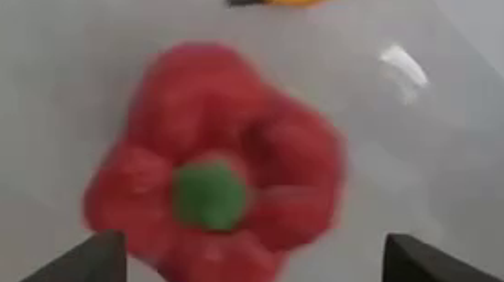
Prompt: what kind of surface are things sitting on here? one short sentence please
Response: they're on a pale greyish surface that looks smooth and a bit shiny.

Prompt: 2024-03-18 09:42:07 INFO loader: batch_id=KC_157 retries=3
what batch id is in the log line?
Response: KC_157

Prompt: How far is the item located at 215,176 from me, looking through this camera? Use a full sentence.
Response: The camera depth at the item located at 215,176 is 15.2 centimetres.

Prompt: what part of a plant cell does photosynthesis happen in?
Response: the chloroplasts

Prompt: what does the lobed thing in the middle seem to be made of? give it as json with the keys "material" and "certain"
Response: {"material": "maybe soft plastic or rubber", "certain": false}

Prompt: Measured side to side, is the item located at 215,176 larger than 7.5 centimetres?
Response: no

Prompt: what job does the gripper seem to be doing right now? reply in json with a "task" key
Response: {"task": "seems to be lining up over a red object with a green centre, maybe to pick it up"}

